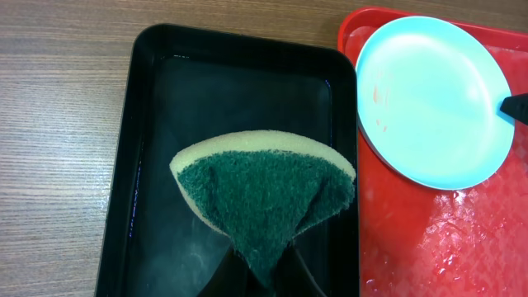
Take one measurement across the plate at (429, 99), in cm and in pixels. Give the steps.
Actual size: about 19.0 cm
Edge pixels: (431, 17), (439, 189)
Size in the image = sqrt((439 - 431)^2 + (189 - 17)^2) = 172 px
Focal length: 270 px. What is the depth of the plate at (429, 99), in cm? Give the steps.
Distance = focal length * actual size / size in the image = 270 * 19.0 / 172 = 29.8 cm
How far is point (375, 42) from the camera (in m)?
0.288
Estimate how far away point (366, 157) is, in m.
0.267
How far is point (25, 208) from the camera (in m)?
0.208
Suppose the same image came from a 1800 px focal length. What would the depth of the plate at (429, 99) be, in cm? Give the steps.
Distance = focal length * actual size / size in the image = 1800 * 19.0 / 172 = 198.8 cm
